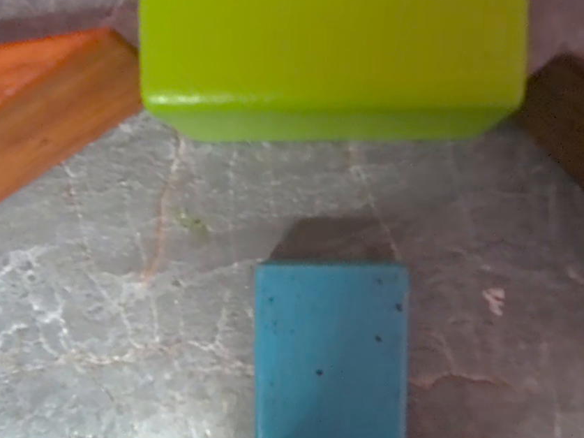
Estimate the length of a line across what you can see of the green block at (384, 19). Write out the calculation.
Physical size ≈ 6.0 cm
Edges: (140, 26), (526, 15)
Size in the image = √((526 - 140)² + (26 - 15)²) = 386 px
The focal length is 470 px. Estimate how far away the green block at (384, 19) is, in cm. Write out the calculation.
Distance from the camera = focal length × physical size / size in the image = 470 × 6.0 / 386 = 7.3 cm
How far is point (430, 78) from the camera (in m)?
0.073
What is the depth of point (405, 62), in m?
0.073
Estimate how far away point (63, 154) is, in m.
0.102
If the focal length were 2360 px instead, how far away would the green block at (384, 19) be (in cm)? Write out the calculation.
Distance from the camera = focal length × physical size / size in the image = 2360 × 6.0 / 386 = 36.7 cm
